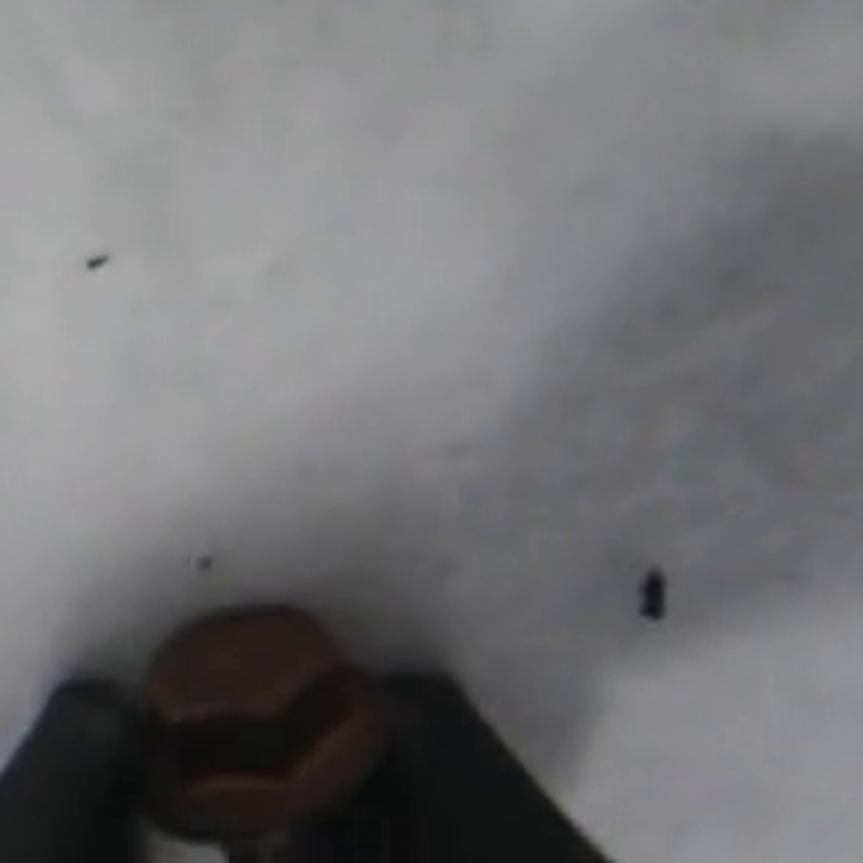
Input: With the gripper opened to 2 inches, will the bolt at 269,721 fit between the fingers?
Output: Yes.
